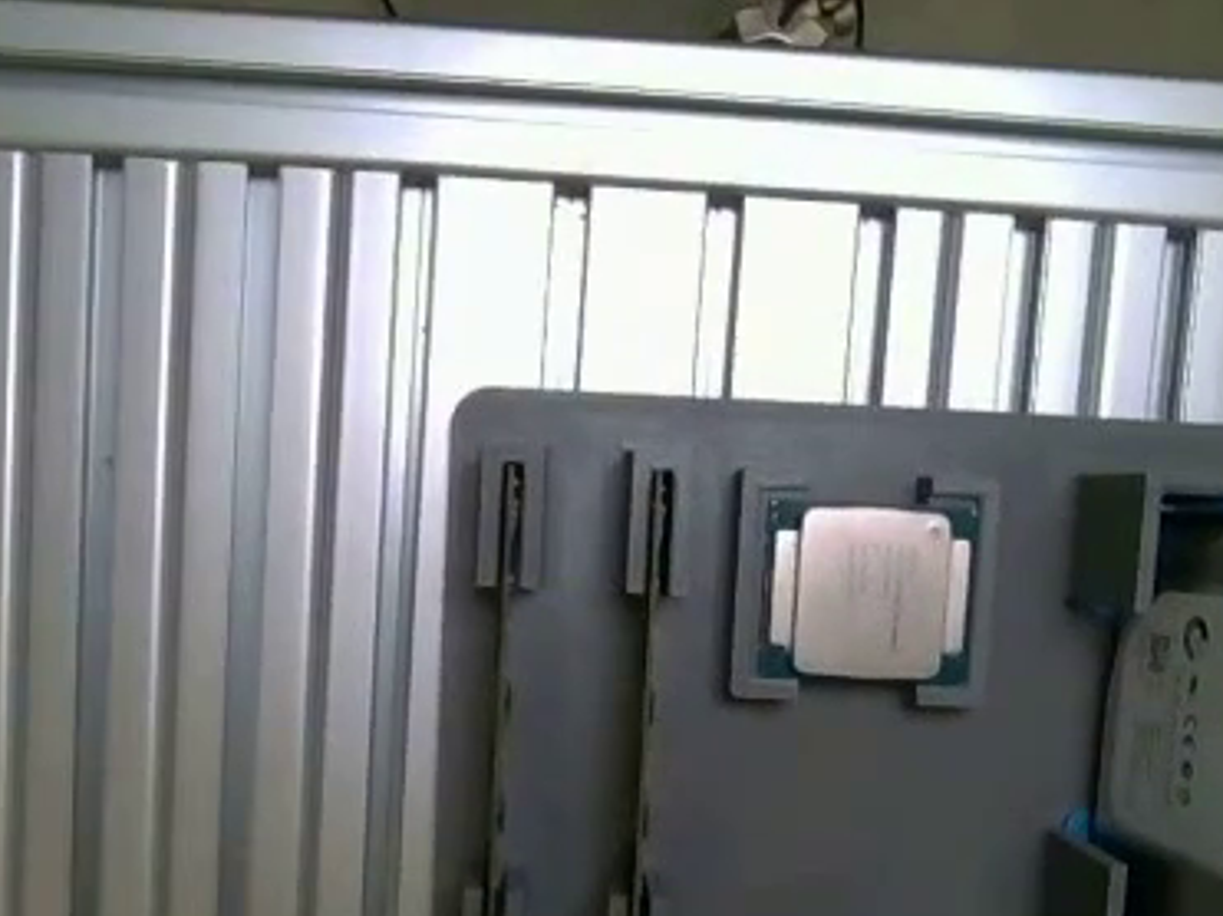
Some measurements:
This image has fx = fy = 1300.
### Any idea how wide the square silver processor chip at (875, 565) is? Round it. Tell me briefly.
Looks like 4 centimetres.

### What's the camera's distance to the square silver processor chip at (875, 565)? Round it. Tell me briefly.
Looks like 32 centimetres.

